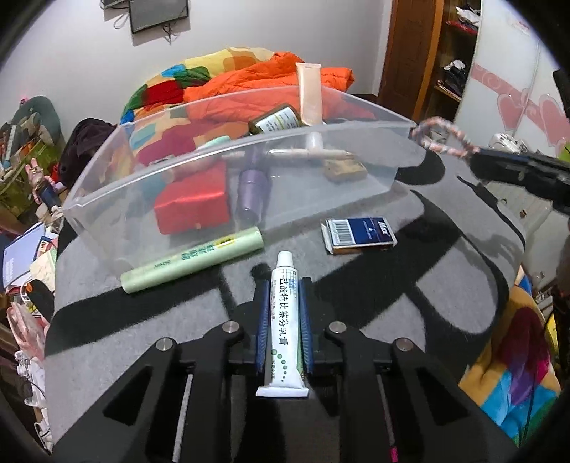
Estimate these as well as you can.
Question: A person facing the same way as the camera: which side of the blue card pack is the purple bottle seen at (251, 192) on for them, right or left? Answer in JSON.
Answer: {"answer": "left"}

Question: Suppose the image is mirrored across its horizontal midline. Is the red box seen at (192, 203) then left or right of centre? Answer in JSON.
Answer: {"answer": "left"}

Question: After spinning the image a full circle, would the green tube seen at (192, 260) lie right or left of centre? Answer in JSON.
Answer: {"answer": "left"}

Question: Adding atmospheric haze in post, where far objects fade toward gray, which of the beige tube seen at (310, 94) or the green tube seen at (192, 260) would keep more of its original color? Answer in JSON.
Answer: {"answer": "the green tube"}

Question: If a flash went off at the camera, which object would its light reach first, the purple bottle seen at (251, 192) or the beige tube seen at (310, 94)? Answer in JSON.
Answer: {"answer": "the purple bottle"}

